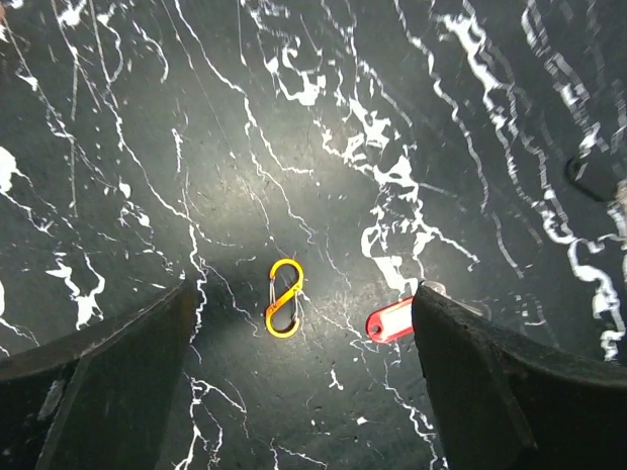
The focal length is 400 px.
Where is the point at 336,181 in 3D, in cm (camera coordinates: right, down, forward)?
(1.5, -3.6, 27.0)

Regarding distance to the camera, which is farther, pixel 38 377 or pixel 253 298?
pixel 253 298

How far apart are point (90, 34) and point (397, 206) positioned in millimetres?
225

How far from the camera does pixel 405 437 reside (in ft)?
0.91

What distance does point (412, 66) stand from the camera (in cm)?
28.3

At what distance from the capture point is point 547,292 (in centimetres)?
30.3

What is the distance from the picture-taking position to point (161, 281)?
245 millimetres

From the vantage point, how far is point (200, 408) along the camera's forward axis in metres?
0.25

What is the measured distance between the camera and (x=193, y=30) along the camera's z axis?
0.25 meters

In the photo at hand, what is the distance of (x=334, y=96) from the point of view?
271mm

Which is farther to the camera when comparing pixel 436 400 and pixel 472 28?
pixel 472 28

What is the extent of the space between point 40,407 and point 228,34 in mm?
252

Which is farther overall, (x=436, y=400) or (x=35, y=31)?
(x=35, y=31)

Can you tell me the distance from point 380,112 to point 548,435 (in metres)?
0.24

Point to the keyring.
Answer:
(283, 298)

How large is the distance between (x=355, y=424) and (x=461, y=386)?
19.7 cm

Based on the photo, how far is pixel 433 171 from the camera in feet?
0.94

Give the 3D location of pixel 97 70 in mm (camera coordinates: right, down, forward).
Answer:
(-132, -101, 240)
